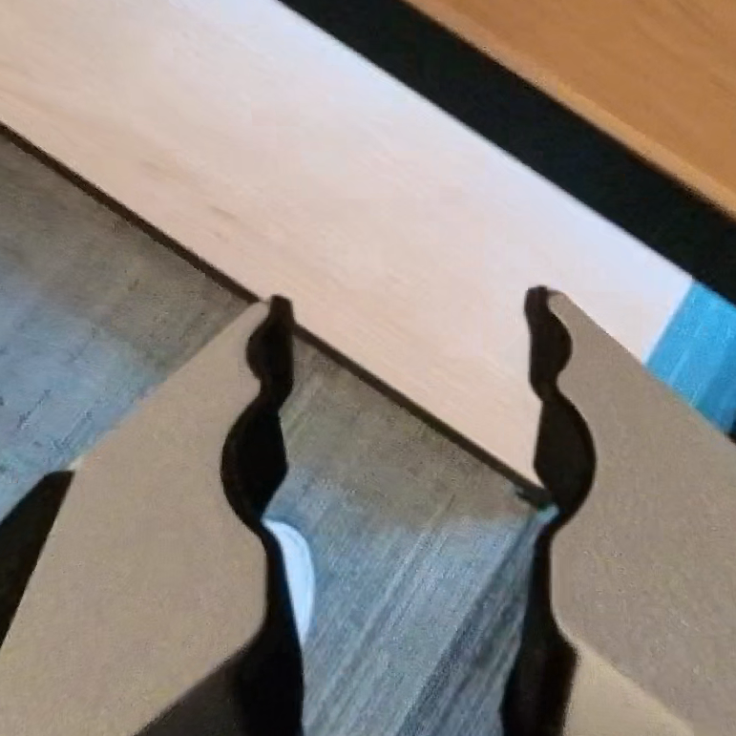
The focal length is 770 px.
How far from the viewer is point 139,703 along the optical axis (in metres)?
0.07

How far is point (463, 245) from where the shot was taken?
89.3 centimetres

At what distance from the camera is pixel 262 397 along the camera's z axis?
0.11 m

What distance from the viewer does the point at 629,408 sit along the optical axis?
0.10m

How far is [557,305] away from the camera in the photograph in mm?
125

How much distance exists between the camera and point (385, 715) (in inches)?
33.70

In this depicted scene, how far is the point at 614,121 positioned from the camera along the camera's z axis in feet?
0.96

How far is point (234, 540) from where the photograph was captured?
0.08m

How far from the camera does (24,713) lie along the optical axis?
0.224 ft
